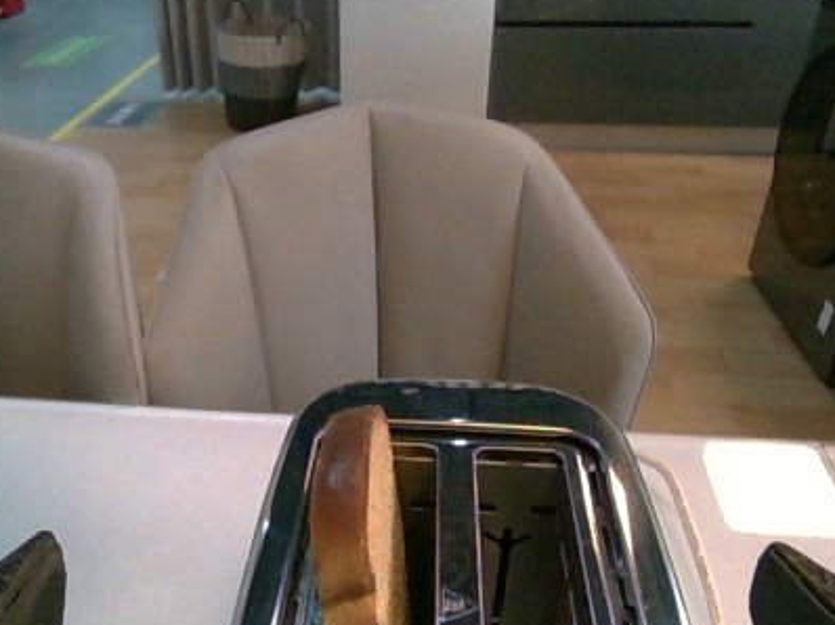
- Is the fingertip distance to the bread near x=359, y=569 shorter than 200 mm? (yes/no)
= yes
